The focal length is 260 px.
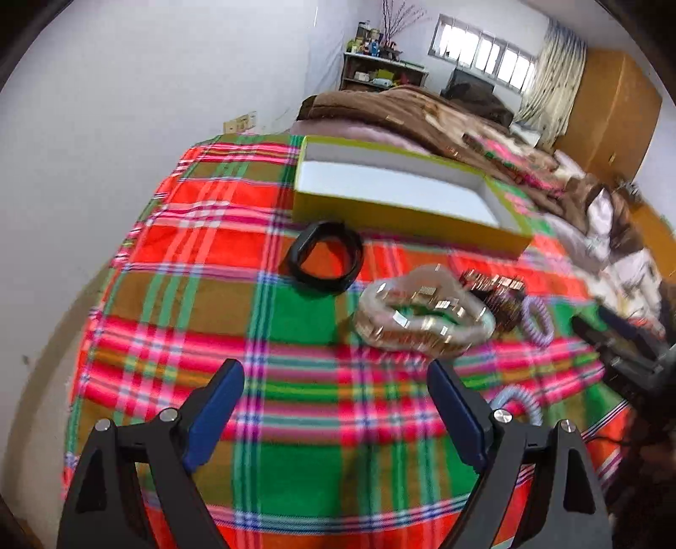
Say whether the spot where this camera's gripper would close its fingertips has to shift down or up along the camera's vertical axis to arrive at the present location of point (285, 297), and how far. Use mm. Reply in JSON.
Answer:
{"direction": "up", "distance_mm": 30}

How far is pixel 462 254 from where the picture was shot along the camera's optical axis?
0.785 ft

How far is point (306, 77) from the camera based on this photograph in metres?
1.31

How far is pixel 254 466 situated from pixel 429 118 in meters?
0.90

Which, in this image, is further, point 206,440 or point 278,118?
point 278,118

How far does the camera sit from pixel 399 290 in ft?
0.53

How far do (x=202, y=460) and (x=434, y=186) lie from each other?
1.226 feet

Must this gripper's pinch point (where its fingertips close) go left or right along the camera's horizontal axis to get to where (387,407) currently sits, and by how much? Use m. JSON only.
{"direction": "right", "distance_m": 0.032}

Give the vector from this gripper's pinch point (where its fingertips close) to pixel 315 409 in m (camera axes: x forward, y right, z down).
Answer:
(0.004, -0.010, 0.032)

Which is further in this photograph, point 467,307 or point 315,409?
point 467,307

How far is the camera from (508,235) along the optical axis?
0.782 feet

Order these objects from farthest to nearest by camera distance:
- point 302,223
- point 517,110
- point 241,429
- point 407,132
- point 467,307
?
point 517,110 → point 407,132 → point 302,223 → point 467,307 → point 241,429

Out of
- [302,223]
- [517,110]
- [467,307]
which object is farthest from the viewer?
[517,110]

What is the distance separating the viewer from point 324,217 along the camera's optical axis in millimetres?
224

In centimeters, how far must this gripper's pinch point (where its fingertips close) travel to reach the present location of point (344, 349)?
3.3

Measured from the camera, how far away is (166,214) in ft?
0.68

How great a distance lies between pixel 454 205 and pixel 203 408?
1.103 ft

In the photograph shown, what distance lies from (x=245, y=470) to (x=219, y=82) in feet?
4.08

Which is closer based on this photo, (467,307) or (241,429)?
(241,429)

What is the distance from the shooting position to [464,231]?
237 mm

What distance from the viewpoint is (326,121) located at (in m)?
0.49

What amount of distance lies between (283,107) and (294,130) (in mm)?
1078

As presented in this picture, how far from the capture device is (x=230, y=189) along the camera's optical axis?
0.24 metres

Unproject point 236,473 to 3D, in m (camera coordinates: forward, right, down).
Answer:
(0.103, -0.050, 0.095)

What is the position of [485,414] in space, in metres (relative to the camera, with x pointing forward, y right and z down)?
(0.069, 0.050, 0.041)

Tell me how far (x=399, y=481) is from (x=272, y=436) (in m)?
0.07

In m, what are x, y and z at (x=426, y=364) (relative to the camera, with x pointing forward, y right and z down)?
(0.164, 0.062, 0.050)
